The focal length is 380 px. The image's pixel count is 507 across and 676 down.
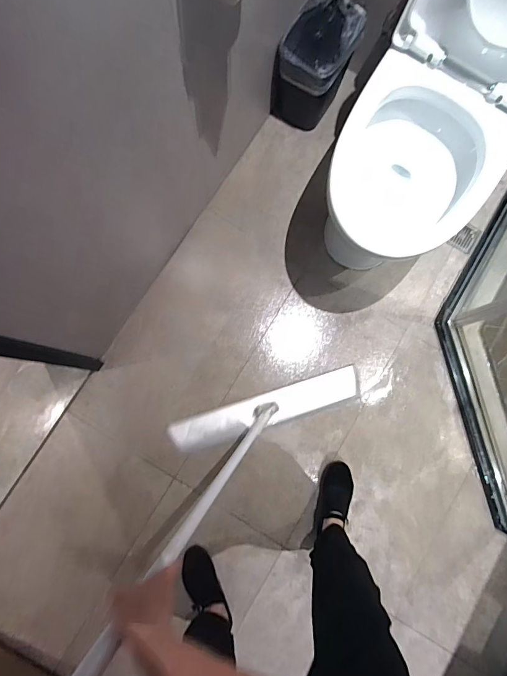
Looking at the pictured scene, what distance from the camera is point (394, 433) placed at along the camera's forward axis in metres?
1.14

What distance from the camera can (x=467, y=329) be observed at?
1.08m

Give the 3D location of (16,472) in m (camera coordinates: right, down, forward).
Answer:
(-0.660, 0.375, 1.072)

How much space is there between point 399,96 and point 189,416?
0.98 metres

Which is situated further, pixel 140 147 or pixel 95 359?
pixel 95 359

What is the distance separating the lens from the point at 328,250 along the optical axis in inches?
46.97

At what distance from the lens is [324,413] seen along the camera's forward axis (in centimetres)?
112.7

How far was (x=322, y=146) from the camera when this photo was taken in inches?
49.19

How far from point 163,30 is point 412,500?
4.109 feet

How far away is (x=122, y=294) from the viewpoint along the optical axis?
3.451ft

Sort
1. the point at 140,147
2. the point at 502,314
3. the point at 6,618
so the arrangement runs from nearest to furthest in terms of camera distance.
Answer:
the point at 140,147, the point at 6,618, the point at 502,314

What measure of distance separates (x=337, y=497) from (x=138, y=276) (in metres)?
0.83

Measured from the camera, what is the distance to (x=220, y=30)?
2.496 ft

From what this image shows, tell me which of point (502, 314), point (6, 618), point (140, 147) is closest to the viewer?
point (140, 147)

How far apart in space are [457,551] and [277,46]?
1.50 meters

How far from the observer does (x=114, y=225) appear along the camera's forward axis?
2.800 feet

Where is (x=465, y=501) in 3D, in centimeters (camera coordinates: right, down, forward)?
(62.4, 48.3, 110.7)

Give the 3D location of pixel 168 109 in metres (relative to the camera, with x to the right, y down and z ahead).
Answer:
(-0.170, -0.457, 0.775)

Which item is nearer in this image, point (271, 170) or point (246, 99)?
point (246, 99)

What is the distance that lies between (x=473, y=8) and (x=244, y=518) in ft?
4.25

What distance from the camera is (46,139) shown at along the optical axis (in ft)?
1.76

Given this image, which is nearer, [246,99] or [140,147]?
[140,147]

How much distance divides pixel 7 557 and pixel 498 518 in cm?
136.5
